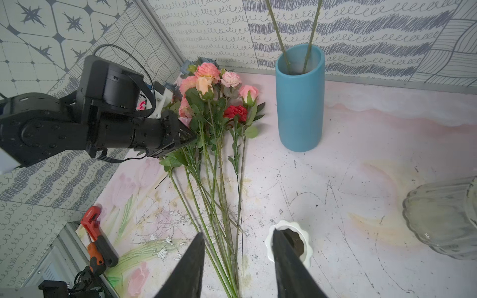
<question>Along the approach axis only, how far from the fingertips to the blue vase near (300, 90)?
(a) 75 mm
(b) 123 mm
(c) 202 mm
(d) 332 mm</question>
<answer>(c)</answer>
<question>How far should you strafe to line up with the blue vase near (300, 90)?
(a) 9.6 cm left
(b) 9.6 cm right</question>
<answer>(b)</answer>
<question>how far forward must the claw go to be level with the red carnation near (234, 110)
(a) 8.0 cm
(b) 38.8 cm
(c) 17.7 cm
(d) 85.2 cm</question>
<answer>(b)</answer>
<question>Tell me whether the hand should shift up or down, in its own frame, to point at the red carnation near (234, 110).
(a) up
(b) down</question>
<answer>(b)</answer>
